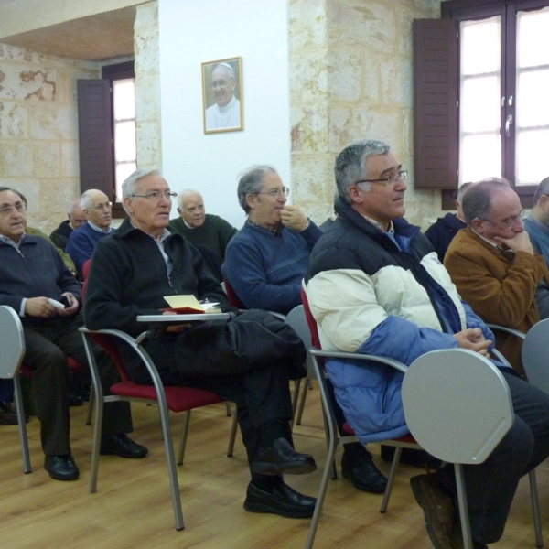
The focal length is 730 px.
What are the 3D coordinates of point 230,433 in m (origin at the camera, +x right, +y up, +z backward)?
(-0.21, -0.74, -3.42)

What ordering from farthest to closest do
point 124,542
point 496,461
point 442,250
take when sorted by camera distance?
point 442,250, point 124,542, point 496,461

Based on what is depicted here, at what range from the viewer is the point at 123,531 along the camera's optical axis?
2314 millimetres

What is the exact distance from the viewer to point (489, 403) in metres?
1.62

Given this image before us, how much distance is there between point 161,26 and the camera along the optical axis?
5.82 m

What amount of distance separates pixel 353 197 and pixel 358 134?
10.3 feet

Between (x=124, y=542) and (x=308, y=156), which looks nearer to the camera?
(x=124, y=542)

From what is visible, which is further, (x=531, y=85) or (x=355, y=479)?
(x=531, y=85)

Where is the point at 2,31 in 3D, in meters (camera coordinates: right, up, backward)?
(-2.65, 2.37, -7.13)

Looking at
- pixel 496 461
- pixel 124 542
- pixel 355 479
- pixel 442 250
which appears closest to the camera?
pixel 496 461

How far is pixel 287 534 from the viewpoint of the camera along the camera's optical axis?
2246 millimetres

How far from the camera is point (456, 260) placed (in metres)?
2.55

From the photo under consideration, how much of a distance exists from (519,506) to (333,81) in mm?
3402

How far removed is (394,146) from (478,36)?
1065mm

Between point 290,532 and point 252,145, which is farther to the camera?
point 252,145

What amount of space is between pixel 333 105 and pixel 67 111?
12.5ft

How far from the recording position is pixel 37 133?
7508mm

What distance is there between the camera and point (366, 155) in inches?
88.9

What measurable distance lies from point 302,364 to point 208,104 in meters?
3.54

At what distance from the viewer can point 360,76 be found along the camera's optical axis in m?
5.25

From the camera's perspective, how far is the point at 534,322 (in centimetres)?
258

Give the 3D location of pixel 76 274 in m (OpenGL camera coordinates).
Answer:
(-1.10, 0.00, -4.08)

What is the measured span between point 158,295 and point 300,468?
2.92 ft
